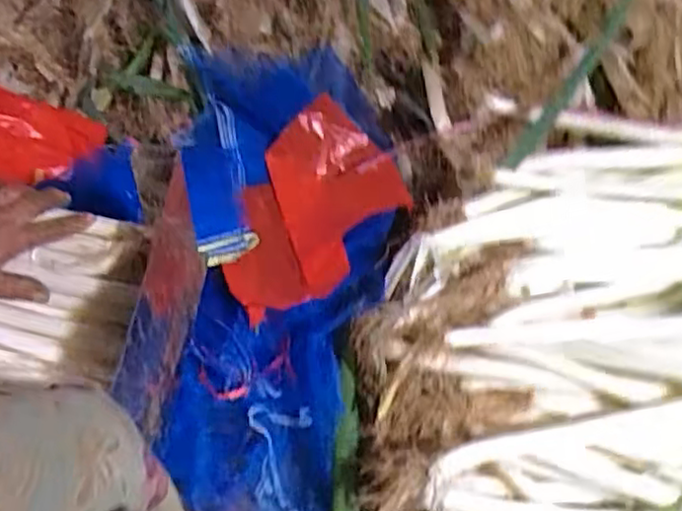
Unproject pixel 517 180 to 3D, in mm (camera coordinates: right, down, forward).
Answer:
(202, -86, 820)

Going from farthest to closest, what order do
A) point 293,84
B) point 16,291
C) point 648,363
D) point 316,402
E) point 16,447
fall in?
point 293,84 > point 316,402 > point 648,363 > point 16,291 > point 16,447

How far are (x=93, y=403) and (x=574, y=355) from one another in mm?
528

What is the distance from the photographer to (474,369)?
74.6 centimetres

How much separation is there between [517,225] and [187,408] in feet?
1.38

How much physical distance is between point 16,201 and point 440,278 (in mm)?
440

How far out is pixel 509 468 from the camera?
71.6cm

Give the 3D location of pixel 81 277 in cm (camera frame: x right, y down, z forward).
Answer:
(-22.0, 1.9, 59.0)

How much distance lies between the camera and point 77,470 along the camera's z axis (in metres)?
0.32

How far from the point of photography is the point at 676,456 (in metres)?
0.70

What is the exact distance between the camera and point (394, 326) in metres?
0.76

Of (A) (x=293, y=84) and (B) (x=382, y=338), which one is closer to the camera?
(B) (x=382, y=338)

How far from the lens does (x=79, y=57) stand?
95.8cm

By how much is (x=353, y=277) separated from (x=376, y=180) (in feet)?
0.45

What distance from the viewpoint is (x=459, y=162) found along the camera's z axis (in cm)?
89.0

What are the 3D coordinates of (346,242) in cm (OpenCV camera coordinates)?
(0.6, -1.4, 78.4)

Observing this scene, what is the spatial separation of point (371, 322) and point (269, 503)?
227 mm

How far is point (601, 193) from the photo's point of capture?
32.57 inches

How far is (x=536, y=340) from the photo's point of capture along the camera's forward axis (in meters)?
0.73

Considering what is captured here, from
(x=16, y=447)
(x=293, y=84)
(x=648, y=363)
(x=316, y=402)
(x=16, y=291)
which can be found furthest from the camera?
(x=293, y=84)

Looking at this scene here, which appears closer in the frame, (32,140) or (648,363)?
(648,363)

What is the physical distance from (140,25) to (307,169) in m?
0.29

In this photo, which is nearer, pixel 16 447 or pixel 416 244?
pixel 16 447
